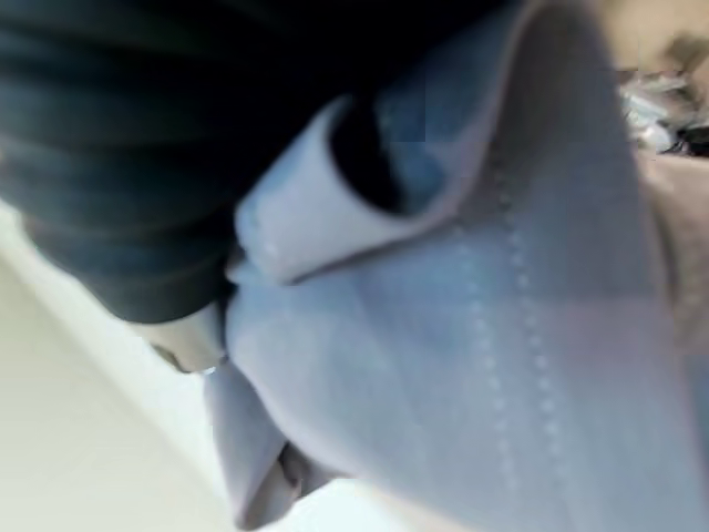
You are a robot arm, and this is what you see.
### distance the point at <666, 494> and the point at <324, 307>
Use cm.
5.8 cm.

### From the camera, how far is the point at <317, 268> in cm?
6.0 cm.

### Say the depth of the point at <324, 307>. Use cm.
6.2 cm.

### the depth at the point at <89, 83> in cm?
4.3 cm.

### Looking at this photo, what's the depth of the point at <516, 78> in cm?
4.7 cm.

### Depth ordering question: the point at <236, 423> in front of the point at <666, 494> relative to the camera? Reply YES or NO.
NO.

